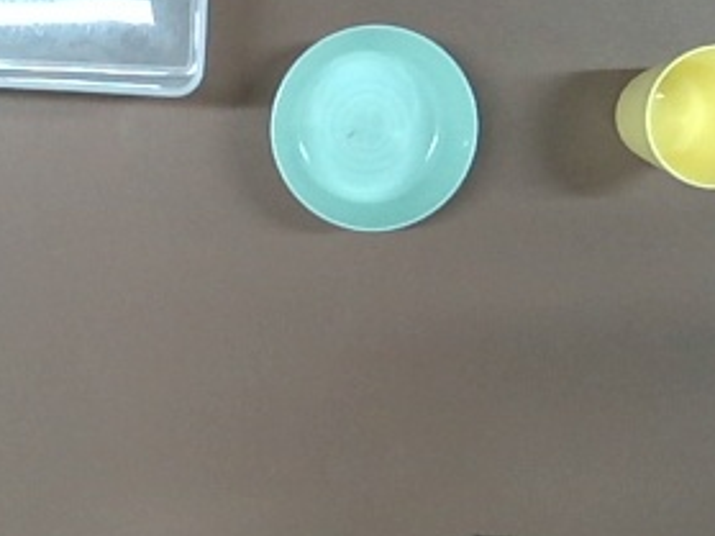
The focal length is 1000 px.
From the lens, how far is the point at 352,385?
0.65m

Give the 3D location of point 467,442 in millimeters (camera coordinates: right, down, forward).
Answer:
(70, 113, 665)

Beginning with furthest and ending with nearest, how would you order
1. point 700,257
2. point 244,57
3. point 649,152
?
point 700,257 → point 244,57 → point 649,152

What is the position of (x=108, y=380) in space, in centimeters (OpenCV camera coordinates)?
(-16.3, 7.4, 64.0)

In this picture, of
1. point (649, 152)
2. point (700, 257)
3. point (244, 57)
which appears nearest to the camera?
point (649, 152)

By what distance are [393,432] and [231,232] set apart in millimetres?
168

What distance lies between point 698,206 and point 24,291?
431 millimetres

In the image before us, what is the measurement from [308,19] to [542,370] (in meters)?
0.27

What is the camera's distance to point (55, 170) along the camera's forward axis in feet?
2.01

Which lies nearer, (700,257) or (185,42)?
(185,42)

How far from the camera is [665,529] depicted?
68.5cm

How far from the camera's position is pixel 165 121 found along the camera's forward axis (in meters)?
0.61

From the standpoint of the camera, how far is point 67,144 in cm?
61.1

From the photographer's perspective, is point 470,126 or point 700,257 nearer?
point 470,126

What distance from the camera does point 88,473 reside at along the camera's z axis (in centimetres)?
65.0

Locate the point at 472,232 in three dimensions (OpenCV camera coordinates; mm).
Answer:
(71, -23, 640)

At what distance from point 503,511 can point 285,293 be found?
0.20 meters

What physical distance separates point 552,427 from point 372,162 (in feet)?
0.68

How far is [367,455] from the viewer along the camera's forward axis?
0.66 metres

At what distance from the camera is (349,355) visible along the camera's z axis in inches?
25.55

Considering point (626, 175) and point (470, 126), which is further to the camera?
point (626, 175)

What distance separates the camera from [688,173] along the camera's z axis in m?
0.59

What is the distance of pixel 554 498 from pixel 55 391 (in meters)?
0.34
